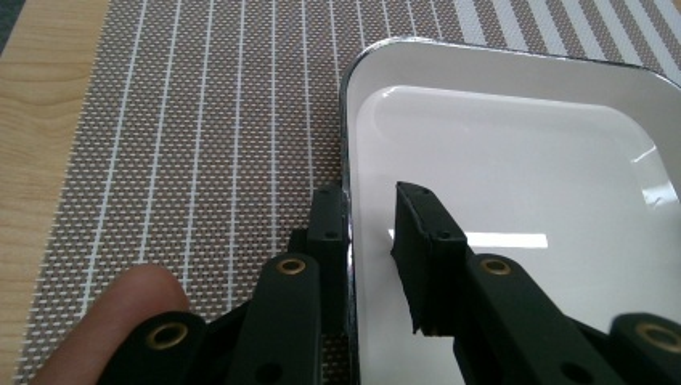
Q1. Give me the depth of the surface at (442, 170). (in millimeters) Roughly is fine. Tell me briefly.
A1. That's 119 mm.

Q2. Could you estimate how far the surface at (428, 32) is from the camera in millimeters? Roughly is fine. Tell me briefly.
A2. Roughly 160 mm.

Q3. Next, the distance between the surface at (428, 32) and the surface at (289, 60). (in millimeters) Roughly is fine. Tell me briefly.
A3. approx 67 mm

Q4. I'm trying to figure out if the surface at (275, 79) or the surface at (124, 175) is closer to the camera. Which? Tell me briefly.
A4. The surface at (124, 175) is closer.

